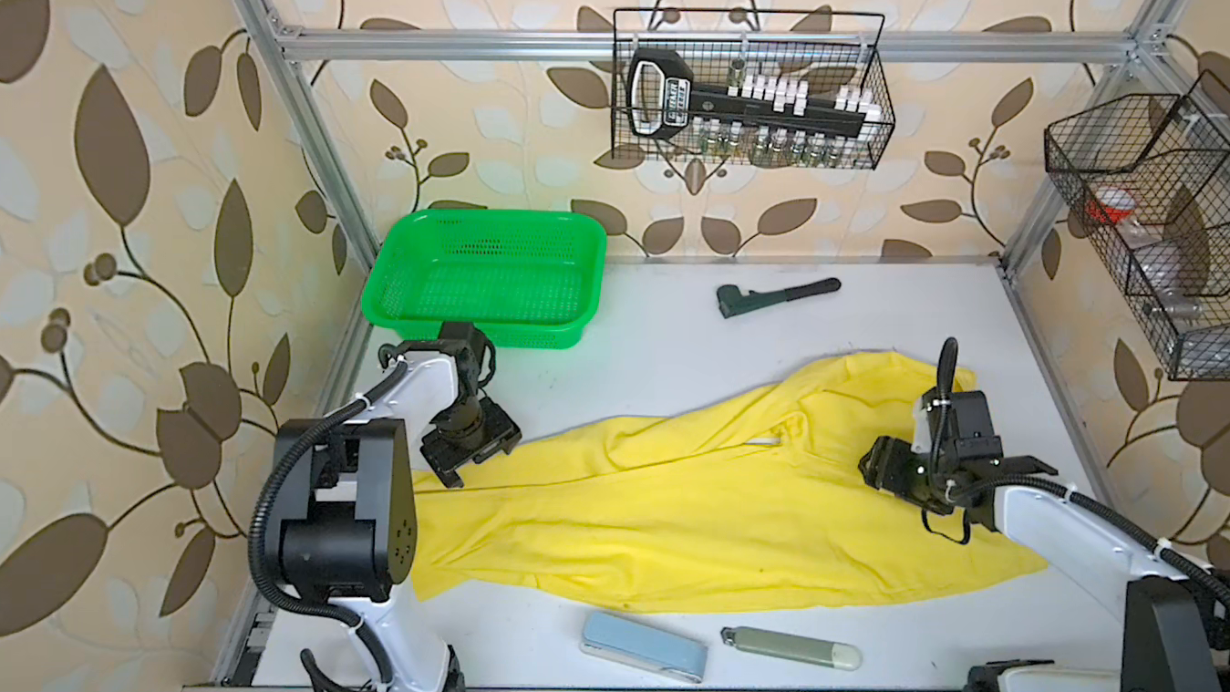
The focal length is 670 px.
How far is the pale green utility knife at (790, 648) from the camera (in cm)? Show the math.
Real size: about 16.9 cm
Endpoints: (720, 636), (861, 659)
Size in the image = sqrt((861 - 720)^2 + (659 - 636)^2) = 143 px
Distance = focal length * real size / size in the image = 670 * 16.9 / 143 = 79.2 cm
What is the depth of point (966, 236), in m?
1.224
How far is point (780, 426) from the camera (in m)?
0.975
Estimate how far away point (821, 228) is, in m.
1.210
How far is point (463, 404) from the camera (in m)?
0.775
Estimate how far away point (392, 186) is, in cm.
114.7
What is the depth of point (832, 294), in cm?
118.4
